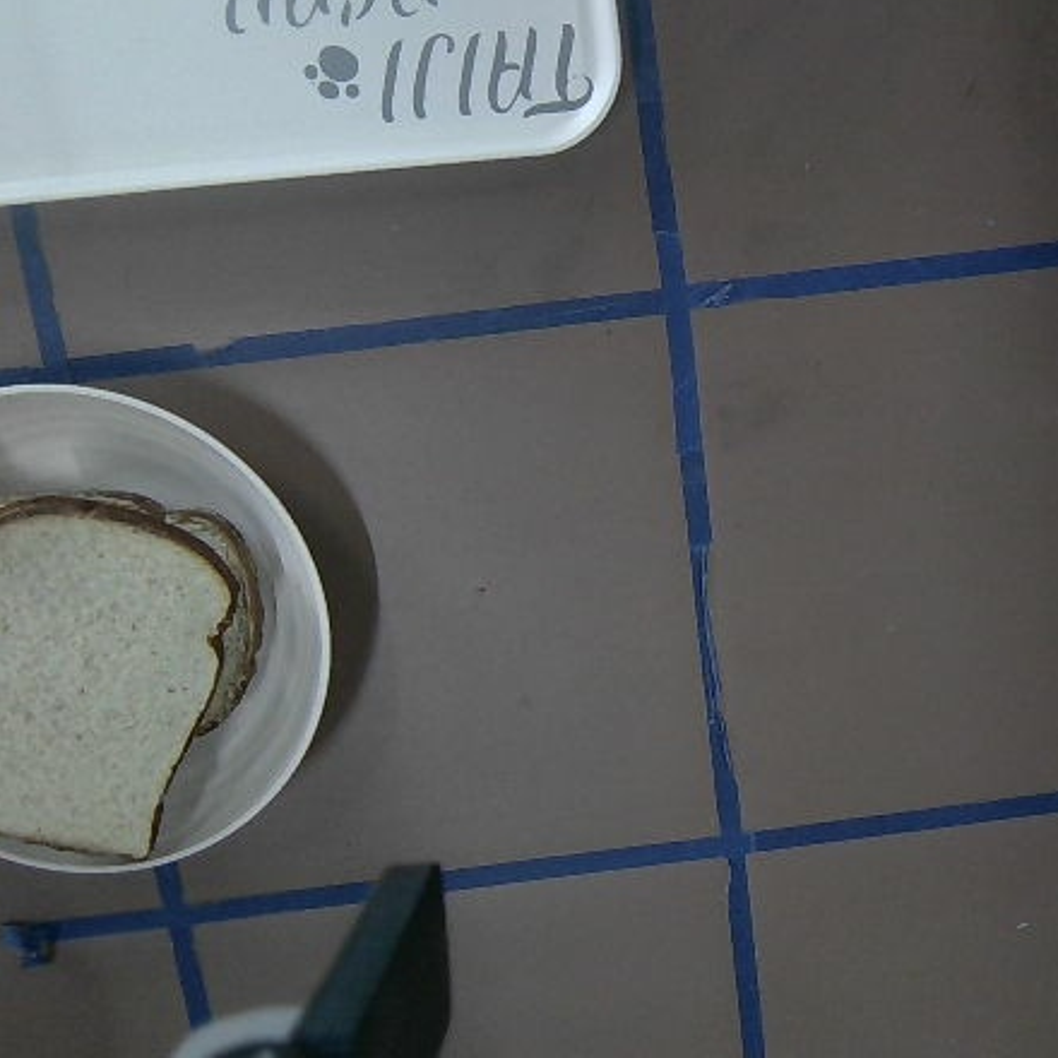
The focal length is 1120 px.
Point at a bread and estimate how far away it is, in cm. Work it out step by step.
Location: (73, 636)
Edges: (22, 839), (106, 500)
Span in the image = √((106 - 22)² + (839 - 500)²) = 349 px
Real span ≈ 13.7 cm
Depth = focal length · real span / span in the image = 1120 · 13.7 / 349 = 44.0 cm
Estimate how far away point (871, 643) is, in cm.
47.7
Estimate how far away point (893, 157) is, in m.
0.439
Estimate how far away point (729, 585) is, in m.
0.470
